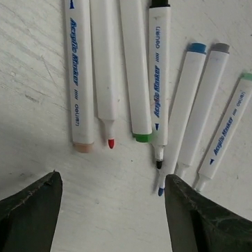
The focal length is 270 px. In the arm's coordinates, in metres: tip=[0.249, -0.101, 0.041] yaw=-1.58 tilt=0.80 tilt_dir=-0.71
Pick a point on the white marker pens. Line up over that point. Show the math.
White marker pens: at (135, 64)
Spot straight below the gripper: (87, 163)
Offset right in the image ~ 0.028 m
Offset up in the image ~ 0.060 m
Image right, in the arm's axes = (cos(yaw), sin(yaw)) = (cos(-1.58), sin(-1.58)) = (-0.009, -1.000)
Image up, in the arm's axes = (-sin(yaw), cos(yaw)) = (1.000, -0.009)
Move = offset right * image right + offset up * image up = 0.028 * (-0.009, -1.000) + 0.060 * (1.000, -0.009) = (0.060, -0.029) m
New position = tip + move = (0.249, -0.101) + (0.060, -0.029) = (0.309, -0.130) m
Distance to move = sqrt(0.060**2 + (-0.029)**2) = 0.067 m
Lined up before moving (within 0.02 m)? 0.067 >= 0.02, so no
